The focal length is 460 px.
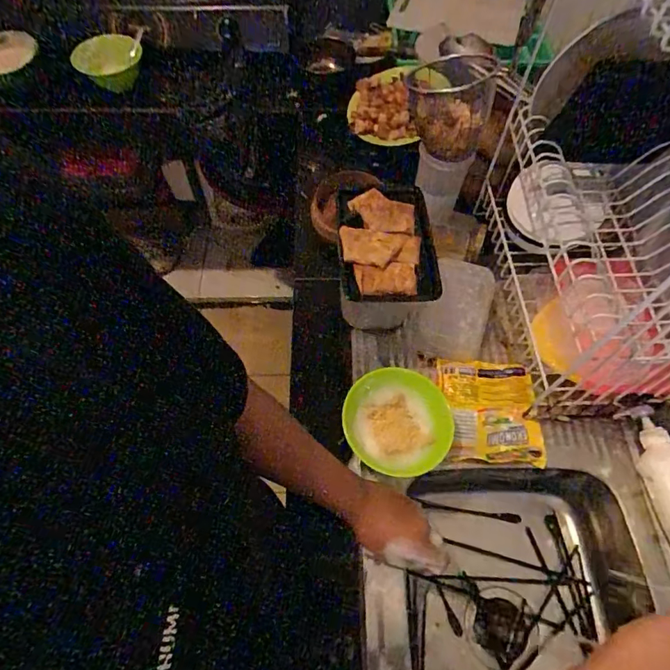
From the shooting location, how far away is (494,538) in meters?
0.758

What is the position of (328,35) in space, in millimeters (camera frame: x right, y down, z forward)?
(-17, -768, 1185)

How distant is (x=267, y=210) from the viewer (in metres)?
0.918

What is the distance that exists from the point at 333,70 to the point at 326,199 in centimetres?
52.4

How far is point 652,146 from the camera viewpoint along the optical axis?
0.667 metres

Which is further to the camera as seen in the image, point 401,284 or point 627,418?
point 627,418

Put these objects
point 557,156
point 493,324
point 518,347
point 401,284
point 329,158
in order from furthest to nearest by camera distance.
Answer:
point 329,158
point 493,324
point 518,347
point 557,156
point 401,284

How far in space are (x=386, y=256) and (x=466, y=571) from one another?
1.679ft

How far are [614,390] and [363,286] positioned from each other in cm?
38.3

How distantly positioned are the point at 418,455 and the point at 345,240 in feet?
1.042

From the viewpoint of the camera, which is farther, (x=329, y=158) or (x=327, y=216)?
(x=329, y=158)

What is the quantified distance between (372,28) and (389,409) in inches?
43.00

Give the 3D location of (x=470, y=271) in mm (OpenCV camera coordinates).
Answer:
(227, -107, 776)

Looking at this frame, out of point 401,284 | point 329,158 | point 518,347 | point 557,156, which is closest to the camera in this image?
point 401,284

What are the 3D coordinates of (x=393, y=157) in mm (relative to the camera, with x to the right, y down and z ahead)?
(125, -378, 982)

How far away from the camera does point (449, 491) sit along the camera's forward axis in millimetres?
783

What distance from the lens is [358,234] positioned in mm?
646

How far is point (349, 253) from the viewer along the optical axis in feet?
2.090

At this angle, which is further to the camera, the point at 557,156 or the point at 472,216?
the point at 472,216

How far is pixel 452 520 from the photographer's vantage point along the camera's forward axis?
768mm

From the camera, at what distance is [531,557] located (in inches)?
29.31

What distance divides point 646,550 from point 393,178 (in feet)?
2.598

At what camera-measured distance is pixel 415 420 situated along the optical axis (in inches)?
26.64
